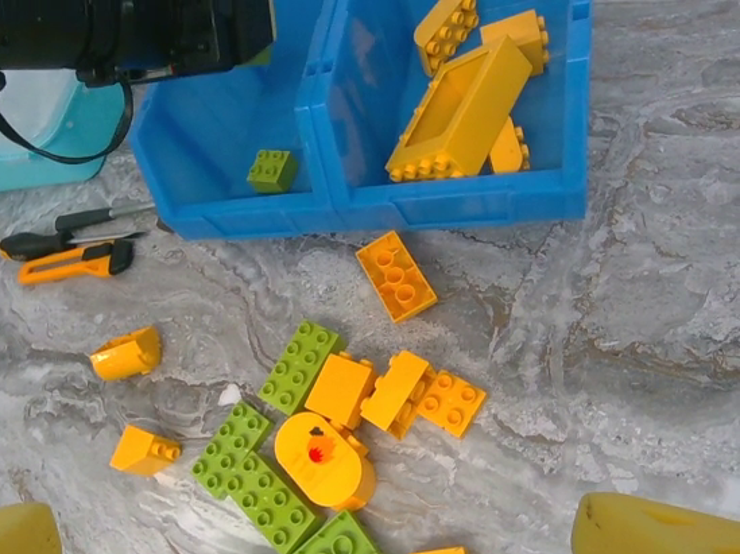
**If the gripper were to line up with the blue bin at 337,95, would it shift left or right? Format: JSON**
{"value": "right"}

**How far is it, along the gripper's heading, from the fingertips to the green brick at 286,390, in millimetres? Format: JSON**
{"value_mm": 234}

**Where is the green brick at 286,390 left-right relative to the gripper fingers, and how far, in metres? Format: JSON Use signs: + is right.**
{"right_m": -0.016}

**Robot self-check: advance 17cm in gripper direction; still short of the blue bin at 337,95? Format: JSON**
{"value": true}

